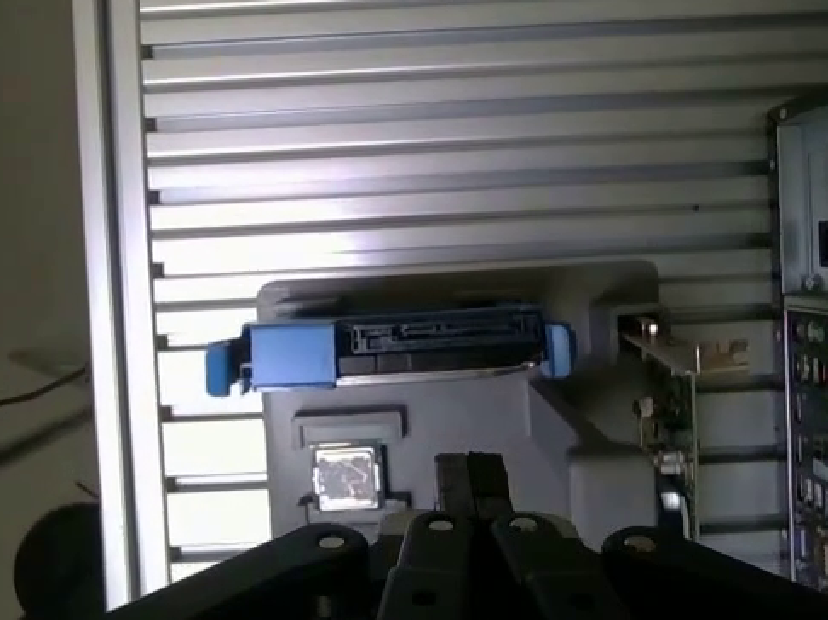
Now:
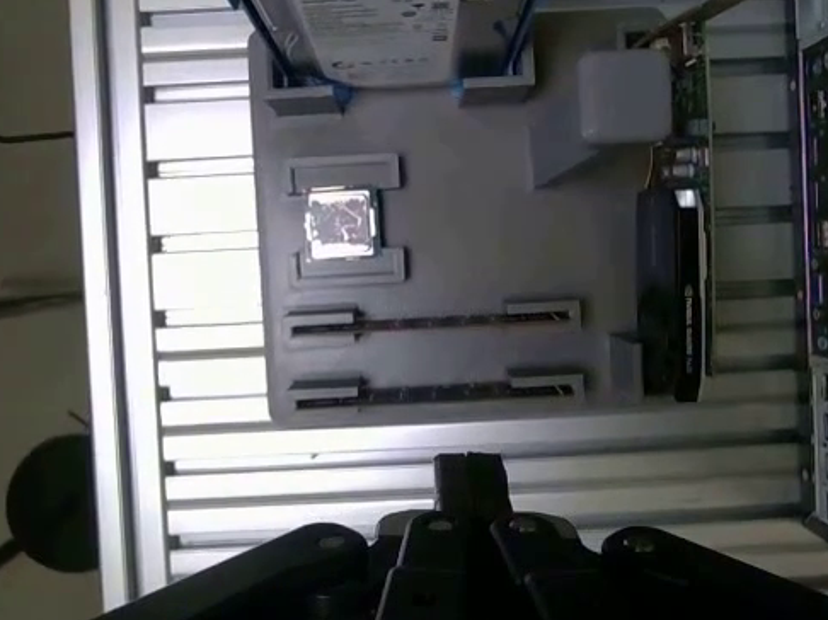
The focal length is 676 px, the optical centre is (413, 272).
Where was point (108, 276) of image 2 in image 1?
[124, 516]
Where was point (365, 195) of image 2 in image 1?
[370, 452]
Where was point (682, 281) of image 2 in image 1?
hidden
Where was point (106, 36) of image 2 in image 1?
[119, 284]
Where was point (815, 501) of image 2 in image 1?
out of view
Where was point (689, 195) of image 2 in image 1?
[674, 498]
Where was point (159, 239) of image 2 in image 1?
[173, 479]
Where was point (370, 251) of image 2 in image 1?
[375, 504]
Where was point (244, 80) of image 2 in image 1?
hidden
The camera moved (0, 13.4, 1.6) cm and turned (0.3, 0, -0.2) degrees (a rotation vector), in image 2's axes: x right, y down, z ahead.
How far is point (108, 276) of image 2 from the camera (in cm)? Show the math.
Same point in image 1: (124, 516)
Lens distortion: small
With the camera's turn undone = (124, 516) rotated by (-0.3, 0, 0.2) degrees = (123, 519)
Parallax in y = 519 − 276 = 243 px
Pixels from centre = 519 − 272 = 247 px
Depth = (focal length × move down − pixels from centre × move ahead) ÷ parallax = (676 × 13.4 − 247 × 1.6) ÷ 243 = (9058.4 − 395.2) ÷ 243 = 8663.2 ÷ 243 = 35.7 cm
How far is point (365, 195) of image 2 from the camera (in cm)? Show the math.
Same point in image 1: (370, 452)
Lens distortion: small
With the camera's turn undone = (370, 452) rotated by (-0.3, 0, 0.2) degrees = (369, 456)
Parallax in y = 456 − 195 = 261 px
Pixels from centre = 456 − 272 = 184 px
Depth = (focal length × move down − pixels from centre × move ahead) ÷ parallax = (676 × 13.4 − 184 × 1.6) ÷ 261 = (9058.4 − 294.4) ÷ 261 = 8764 ÷ 261 = 33.6 cm
